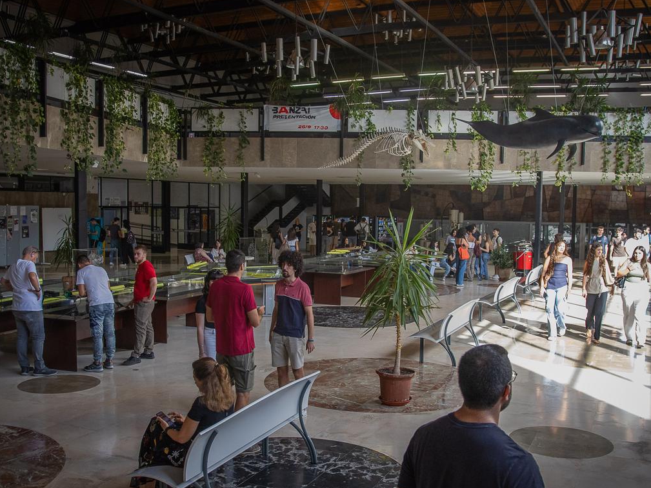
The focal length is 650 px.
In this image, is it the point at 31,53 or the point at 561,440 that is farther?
the point at 31,53

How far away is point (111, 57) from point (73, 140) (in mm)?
11184

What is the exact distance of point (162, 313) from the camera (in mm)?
9846

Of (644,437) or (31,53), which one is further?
(31,53)

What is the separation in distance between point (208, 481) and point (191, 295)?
263 inches

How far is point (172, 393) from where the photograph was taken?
280 inches

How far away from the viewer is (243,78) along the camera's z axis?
1006 inches

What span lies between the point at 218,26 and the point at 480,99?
885 cm

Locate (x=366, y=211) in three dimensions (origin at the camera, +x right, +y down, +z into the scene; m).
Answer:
(2.13, -1.69, 34.02)

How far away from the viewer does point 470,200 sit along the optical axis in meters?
32.0

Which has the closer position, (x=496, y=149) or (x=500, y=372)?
(x=500, y=372)

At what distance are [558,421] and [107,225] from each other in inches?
904

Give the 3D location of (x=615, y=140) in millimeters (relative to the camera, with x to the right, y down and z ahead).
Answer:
(7242, -2574, 16058)

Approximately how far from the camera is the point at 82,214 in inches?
505

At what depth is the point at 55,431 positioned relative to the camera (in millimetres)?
5896

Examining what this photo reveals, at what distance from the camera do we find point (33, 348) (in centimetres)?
790

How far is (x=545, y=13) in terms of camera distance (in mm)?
16007

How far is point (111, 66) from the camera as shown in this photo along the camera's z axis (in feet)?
60.8

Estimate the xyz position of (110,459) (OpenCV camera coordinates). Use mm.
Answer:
(-1715, 1722, 5240)

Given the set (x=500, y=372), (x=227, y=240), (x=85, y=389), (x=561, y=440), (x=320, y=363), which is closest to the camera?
(x=500, y=372)

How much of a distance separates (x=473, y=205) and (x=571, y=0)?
15.0m

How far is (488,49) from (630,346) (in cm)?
1433

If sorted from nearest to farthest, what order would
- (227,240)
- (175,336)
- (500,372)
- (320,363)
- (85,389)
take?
(500,372), (85,389), (320,363), (175,336), (227,240)
